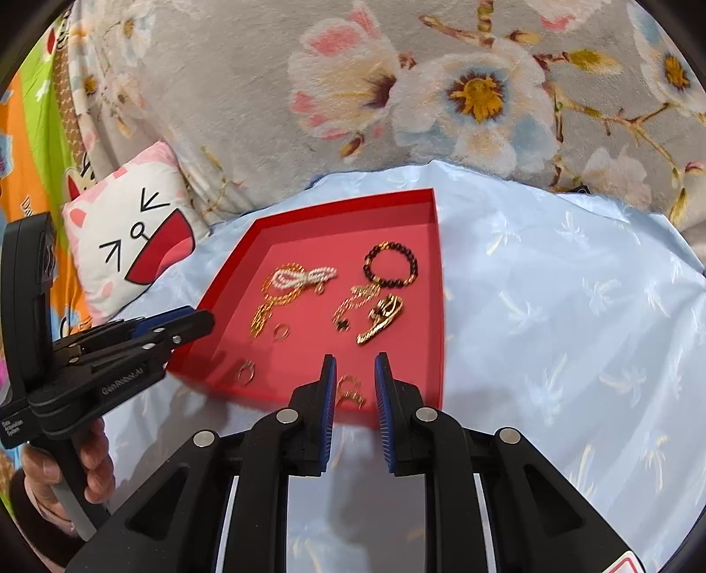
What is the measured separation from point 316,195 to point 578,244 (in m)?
0.38

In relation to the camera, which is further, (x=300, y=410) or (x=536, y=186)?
(x=536, y=186)

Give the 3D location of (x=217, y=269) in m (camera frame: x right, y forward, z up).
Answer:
(-0.223, 0.404, 0.044)

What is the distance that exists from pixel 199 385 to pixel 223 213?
1.605ft

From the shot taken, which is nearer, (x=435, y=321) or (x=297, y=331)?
(x=435, y=321)

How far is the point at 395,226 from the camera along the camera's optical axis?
32.6 centimetres

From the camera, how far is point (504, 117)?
0.795 feet

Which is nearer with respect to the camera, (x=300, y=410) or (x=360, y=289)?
(x=300, y=410)

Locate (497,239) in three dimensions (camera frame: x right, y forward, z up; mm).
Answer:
(149, 253, 59)

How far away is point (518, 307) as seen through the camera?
212mm

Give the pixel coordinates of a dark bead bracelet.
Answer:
(391,265)

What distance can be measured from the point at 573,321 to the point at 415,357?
0.14 m

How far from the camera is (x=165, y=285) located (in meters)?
0.44

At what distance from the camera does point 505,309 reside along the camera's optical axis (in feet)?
0.71

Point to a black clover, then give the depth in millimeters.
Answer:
[351,306], 264 millimeters

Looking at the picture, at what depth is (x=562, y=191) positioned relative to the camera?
0.29 m

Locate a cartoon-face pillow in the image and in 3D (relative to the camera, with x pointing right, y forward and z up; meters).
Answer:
(133,238), at (-0.462, 0.421, 0.120)

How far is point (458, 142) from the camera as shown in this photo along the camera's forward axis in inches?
11.73

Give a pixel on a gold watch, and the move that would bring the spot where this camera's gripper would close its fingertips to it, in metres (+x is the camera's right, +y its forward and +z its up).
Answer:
(382, 318), offset (0.023, 0.105, 0.018)

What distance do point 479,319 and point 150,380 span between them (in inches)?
9.49

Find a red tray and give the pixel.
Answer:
(438, 265)

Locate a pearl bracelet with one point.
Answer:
(305, 278)

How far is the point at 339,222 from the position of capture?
33.9cm
